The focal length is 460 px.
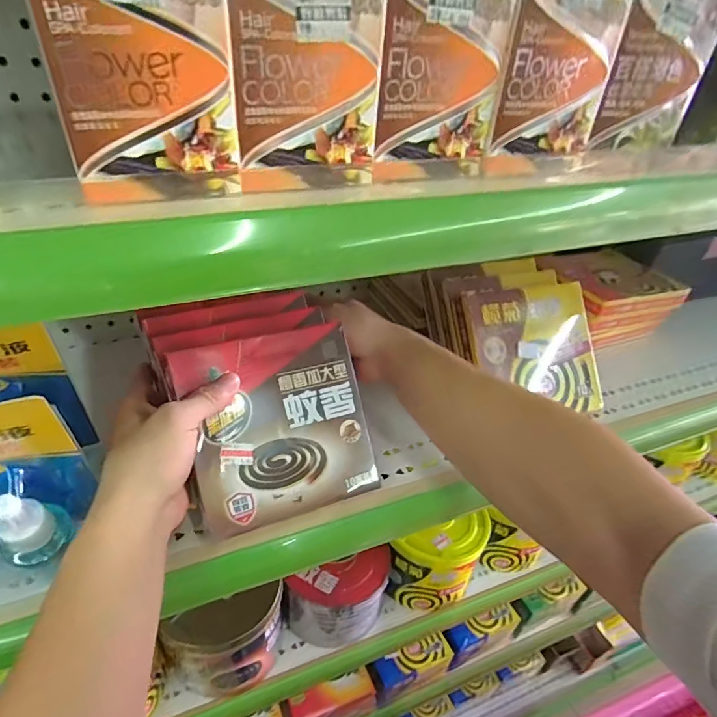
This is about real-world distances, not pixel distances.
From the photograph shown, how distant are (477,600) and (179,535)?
437mm

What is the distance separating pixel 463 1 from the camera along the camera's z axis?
8.58 inches

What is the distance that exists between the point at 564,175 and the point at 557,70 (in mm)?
52

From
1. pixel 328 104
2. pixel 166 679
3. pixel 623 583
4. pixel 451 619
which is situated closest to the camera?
pixel 328 104

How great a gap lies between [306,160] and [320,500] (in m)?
0.232

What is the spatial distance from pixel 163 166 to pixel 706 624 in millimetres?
317

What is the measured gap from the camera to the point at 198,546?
1.053 feet

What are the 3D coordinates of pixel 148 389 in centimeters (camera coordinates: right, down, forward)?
(-15.8, 2.4, 32.6)

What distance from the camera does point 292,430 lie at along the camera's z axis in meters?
0.341

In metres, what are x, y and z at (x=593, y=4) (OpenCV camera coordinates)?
(0.105, -0.159, 0.240)

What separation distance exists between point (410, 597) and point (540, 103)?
0.533 meters

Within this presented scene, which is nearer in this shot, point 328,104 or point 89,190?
point 89,190

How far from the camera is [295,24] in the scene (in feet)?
0.629

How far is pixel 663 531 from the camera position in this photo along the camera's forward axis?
260mm

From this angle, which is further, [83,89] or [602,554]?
[602,554]

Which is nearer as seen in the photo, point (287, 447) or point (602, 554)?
point (602, 554)

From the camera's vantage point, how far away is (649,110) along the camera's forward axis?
0.285 m

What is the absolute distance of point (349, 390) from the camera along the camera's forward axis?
1.201 feet

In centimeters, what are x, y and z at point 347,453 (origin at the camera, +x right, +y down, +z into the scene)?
(-1.1, 7.7, 35.6)

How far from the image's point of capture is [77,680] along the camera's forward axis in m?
0.201

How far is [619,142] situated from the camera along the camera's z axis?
11.36 inches

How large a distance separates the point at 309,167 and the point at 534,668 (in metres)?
1.300

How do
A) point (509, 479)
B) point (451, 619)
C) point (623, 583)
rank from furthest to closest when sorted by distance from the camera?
1. point (451, 619)
2. point (509, 479)
3. point (623, 583)
